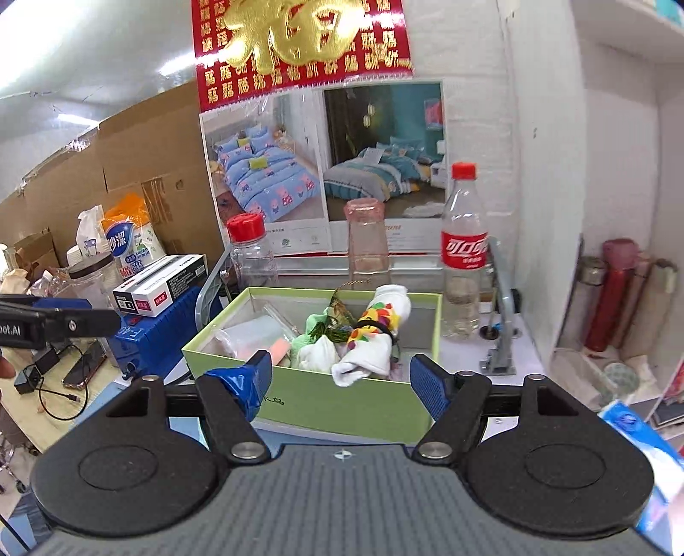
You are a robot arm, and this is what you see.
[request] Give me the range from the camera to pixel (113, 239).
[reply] 532 mm
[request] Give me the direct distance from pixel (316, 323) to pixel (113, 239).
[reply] 485 mm
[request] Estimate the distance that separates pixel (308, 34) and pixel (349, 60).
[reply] 82 mm
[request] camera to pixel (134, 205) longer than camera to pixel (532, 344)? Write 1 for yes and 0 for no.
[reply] 1
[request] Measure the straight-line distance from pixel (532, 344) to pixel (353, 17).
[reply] 548 mm
